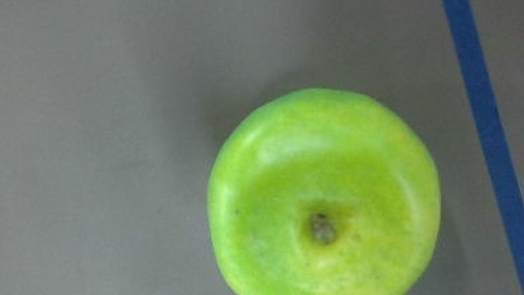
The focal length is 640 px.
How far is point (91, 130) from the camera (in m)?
0.262
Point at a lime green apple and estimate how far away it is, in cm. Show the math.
Position in the image: (325, 189)
Edge pixels: (208, 207), (438, 207)
Span in pixels = 438 - 208 = 230 px
Actual span ≈ 7.3 cm
Distance = focal length × actual span / span in pixels = 640 × 7.3 / 230 = 20.3 cm
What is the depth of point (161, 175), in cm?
26.4
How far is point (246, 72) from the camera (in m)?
0.255
